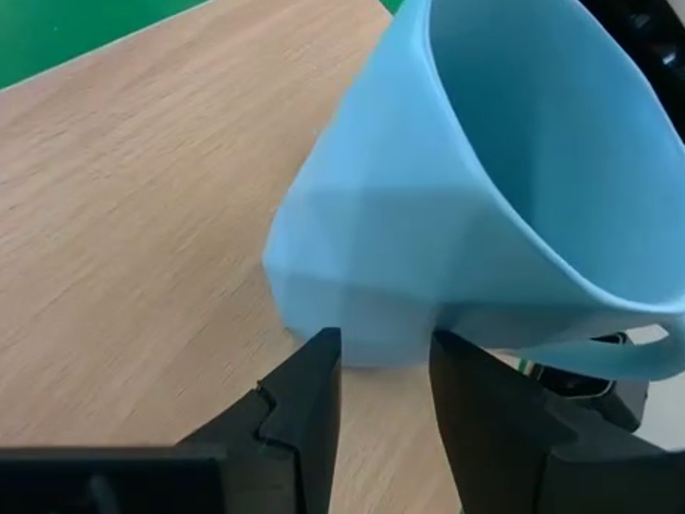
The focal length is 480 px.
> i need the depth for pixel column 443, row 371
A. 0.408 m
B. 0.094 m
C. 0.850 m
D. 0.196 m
B. 0.094 m
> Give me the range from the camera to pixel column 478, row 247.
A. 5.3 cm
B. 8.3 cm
B. 8.3 cm
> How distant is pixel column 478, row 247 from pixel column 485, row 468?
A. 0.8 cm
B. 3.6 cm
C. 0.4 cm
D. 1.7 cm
B. 3.6 cm
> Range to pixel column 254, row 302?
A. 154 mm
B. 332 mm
A. 154 mm
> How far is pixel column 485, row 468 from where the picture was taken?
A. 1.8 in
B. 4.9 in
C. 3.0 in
C. 3.0 in
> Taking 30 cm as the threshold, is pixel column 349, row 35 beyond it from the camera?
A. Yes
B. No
B. No
